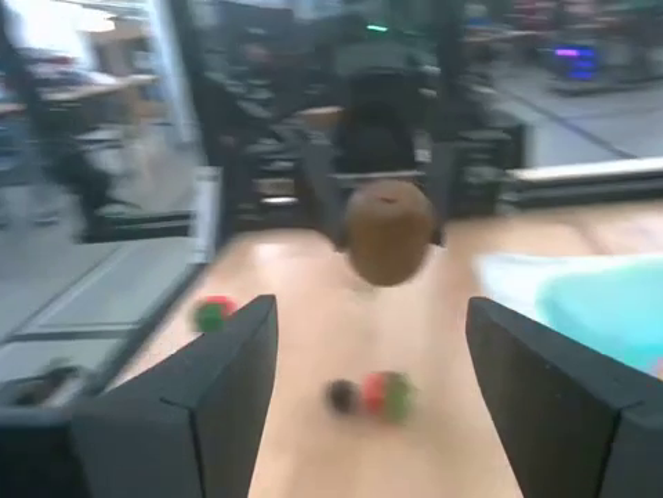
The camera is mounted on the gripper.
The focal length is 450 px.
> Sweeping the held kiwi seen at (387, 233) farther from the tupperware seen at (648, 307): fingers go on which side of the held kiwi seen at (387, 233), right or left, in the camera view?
right
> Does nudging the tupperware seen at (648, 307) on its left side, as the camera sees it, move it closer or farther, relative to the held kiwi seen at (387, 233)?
farther
